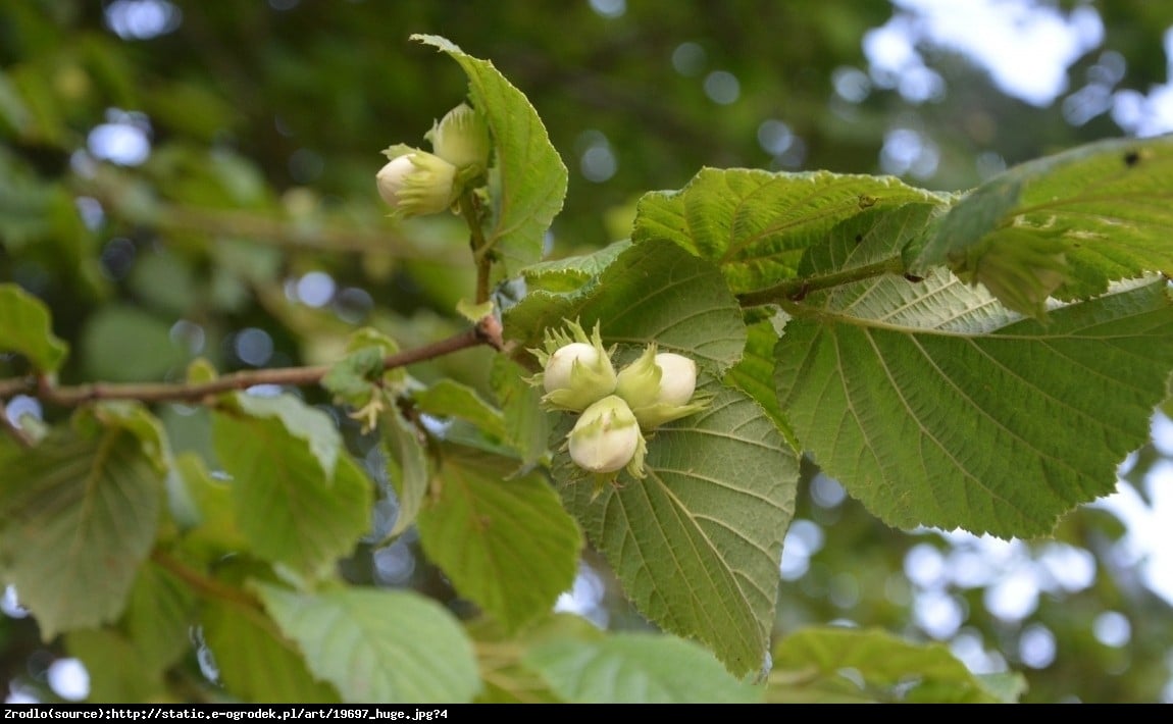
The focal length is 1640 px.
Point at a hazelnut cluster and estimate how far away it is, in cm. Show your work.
Location: (612, 397)
Edges: (534, 352), (693, 413)
Size in the image = √((693 - 534)² + (413 - 352)²) = 170 px
True size ≈ 3.9 cm
Distance = focal length · true size / size in the image = 1640 · 3.9 / 170 = 37.6 cm
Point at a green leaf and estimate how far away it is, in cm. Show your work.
Location: (763, 216)
Edges: (631, 235), (948, 197)
Size in the image = √((948 - 631)² + (235 - 197)²) = 319 px
True size ≈ 7.7 cm
Distance = focal length · true size / size in the image = 1640 · 7.7 / 319 = 39.6 cm
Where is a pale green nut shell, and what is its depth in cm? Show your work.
Location: (607, 437)
Edges: (600, 472), (616, 396)
Size in the image = √((616 - 600)² + (472 - 396)²) = 78 px
True size ≈ 1.7 cm
Distance = focal length · true size / size in the image = 1640 · 1.7 / 78 = 35.7 cm
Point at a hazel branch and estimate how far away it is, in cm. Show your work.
Location: (819, 282)
Edges: (740, 302), (904, 263)
Size in the image = √((904 - 740)² + (302 - 263)²) = 169 px
True size ≈ 4.1 cm
Distance = focal length · true size / size in the image = 1640 · 4.1 / 169 = 39.8 cm
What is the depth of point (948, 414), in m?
0.40
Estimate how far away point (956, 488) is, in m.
0.40
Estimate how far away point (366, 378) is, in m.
0.45
